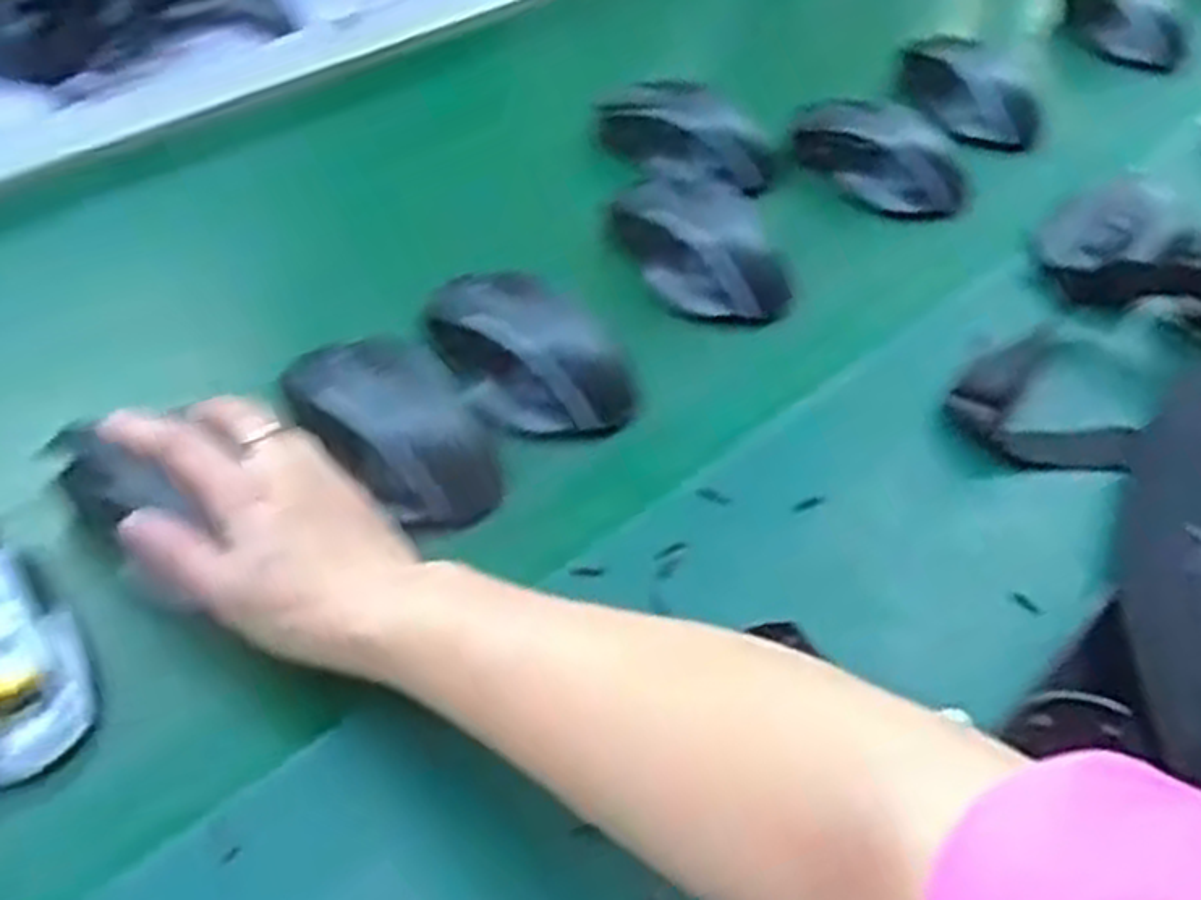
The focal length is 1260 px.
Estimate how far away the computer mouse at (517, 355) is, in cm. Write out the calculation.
Edge pixels: (437, 353), (622, 353)
True size: about 8.8 cm
Size in the image = 622 - 437 = 185 px
Depth = focal length * true size / size in the image = 1260 * 8.8 / 185 = 59.9 cm
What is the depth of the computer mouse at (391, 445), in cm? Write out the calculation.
Edge pixels: (316, 348), (488, 515)
True size: about 10.6 cm
Size in the image = sqrt((488 - 316)^2 + (515 - 348)^2) = 240 px
Depth = focal length * true size / size in the image = 1260 * 10.6 / 240 = 55.6 cm
